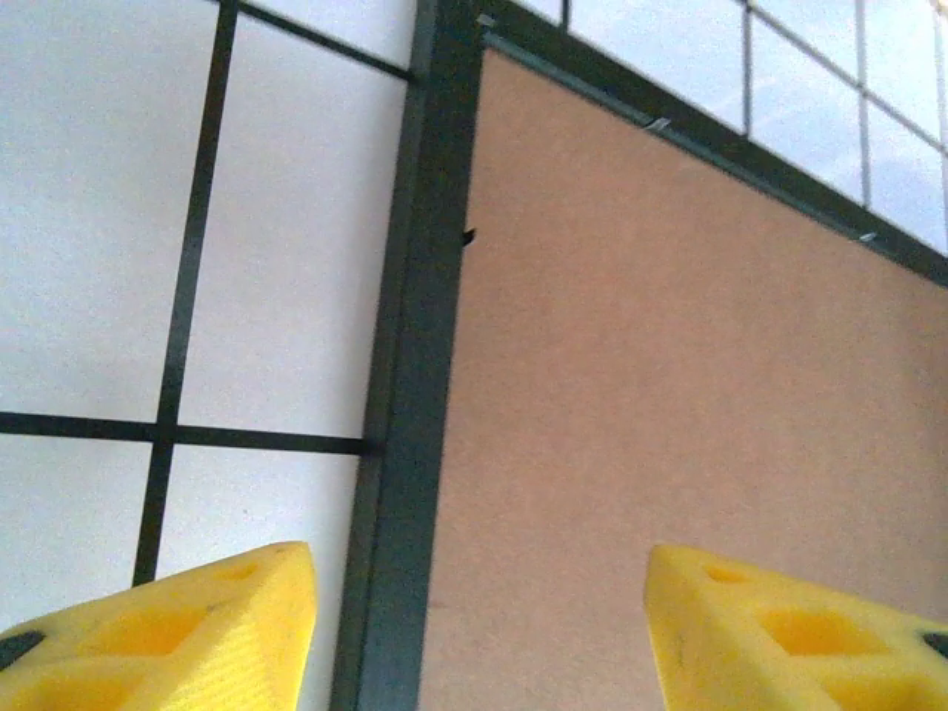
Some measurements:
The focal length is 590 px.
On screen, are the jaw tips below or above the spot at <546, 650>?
above

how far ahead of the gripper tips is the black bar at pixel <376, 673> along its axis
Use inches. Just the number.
0.6

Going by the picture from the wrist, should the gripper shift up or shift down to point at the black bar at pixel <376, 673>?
down

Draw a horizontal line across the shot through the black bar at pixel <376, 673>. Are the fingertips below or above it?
above

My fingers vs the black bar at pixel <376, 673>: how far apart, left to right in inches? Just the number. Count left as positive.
+0.9

